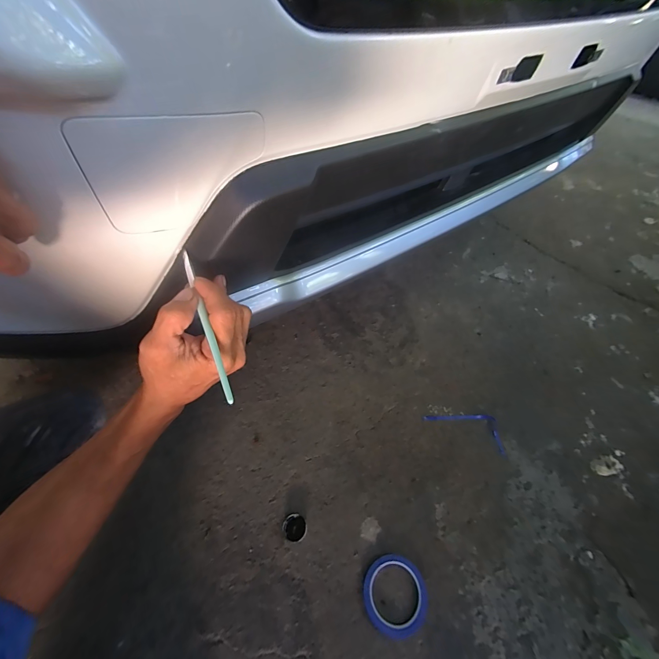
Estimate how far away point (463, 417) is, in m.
0.68
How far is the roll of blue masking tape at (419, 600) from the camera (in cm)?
50.0
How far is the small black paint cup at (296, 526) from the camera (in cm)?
53.9
